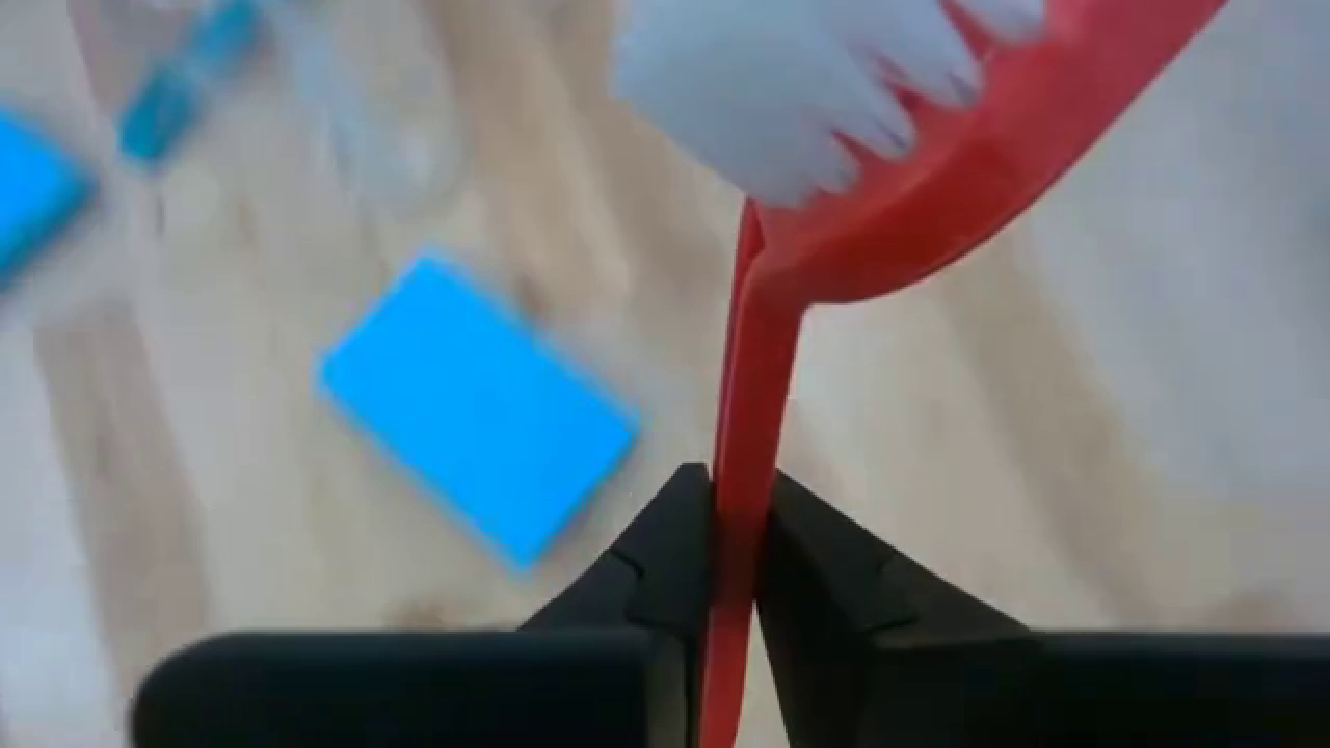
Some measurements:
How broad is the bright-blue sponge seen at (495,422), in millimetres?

~67 mm

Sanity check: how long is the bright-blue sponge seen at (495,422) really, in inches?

~4.4 in

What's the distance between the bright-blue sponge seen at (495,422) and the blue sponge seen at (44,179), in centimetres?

~21.2 cm

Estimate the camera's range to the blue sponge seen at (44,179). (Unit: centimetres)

~27.3 cm

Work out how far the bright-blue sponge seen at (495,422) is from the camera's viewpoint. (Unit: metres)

~0.256 m

